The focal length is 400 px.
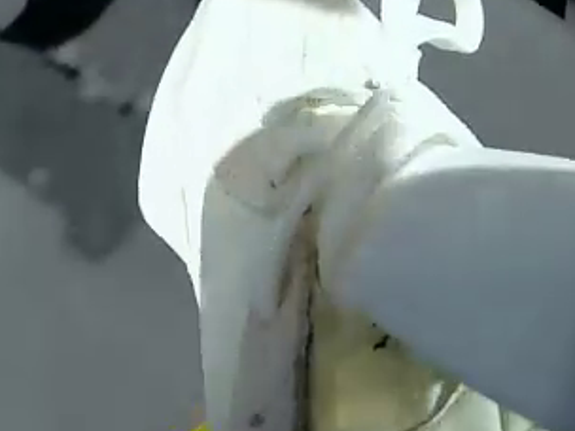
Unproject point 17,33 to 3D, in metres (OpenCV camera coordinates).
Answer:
(-0.263, -0.199, 0.309)

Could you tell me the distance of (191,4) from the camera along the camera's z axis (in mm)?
291

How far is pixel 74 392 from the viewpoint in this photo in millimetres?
227

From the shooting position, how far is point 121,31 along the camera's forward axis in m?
0.29

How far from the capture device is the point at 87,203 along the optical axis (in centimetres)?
25.8

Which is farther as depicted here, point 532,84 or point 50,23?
point 50,23

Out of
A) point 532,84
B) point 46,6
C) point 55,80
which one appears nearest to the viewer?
point 532,84

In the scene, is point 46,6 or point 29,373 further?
point 46,6

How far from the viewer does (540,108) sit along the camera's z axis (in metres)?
0.25

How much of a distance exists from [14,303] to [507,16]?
45.8cm

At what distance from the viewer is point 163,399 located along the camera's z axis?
8.80 inches

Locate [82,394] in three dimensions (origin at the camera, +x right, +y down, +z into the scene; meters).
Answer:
(-0.140, 0.118, 0.227)

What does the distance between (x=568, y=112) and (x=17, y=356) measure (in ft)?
1.51

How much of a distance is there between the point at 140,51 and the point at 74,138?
0.280ft

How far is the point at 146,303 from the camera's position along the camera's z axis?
0.783 ft

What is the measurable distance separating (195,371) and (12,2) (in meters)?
0.43

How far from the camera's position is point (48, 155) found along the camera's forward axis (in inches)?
10.64
